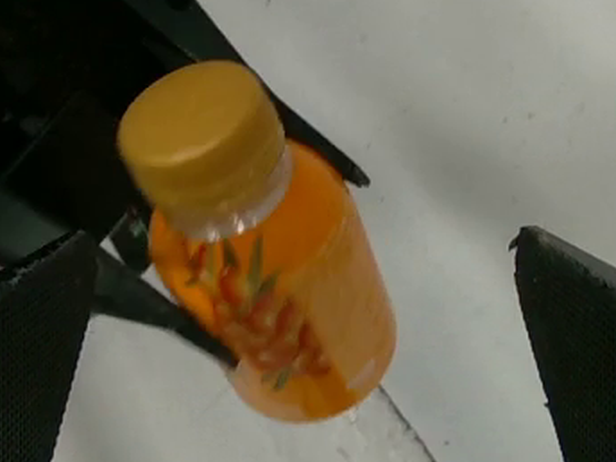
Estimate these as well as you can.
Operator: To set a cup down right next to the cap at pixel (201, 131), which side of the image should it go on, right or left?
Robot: Left.
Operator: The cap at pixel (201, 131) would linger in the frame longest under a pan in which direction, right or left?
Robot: Left.
